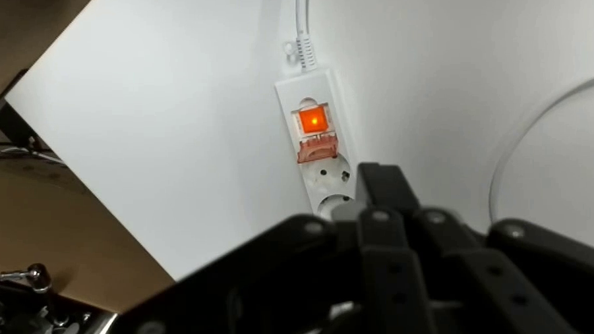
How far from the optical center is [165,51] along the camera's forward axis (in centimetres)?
44.3

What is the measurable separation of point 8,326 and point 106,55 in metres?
0.73

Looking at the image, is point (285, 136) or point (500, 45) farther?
point (285, 136)

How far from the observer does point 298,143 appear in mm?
409

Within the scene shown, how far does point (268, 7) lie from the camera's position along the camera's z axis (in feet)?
1.36

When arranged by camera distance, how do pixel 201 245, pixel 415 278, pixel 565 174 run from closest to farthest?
pixel 415 278 → pixel 565 174 → pixel 201 245

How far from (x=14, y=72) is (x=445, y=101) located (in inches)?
52.69

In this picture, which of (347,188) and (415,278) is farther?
(347,188)

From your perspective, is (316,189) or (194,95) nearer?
(316,189)

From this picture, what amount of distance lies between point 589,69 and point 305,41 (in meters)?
0.23

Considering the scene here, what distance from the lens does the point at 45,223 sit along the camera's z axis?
102.7 centimetres

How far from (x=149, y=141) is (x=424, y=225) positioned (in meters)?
0.40

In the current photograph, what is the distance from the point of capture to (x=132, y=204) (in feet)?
1.66

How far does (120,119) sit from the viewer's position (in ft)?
1.56

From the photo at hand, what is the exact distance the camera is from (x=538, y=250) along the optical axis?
0.11m

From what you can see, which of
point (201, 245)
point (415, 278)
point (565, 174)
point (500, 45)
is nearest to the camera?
point (415, 278)

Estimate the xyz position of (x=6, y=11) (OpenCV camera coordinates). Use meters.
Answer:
(-0.797, -0.428, 1.306)

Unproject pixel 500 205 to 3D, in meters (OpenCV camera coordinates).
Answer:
(0.182, 0.035, 0.438)

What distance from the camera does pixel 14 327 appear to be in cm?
94.9

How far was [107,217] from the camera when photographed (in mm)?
1089

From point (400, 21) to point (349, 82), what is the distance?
6.7cm

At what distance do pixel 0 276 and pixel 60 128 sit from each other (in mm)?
473

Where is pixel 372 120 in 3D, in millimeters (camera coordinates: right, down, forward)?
(68, -42, 432)
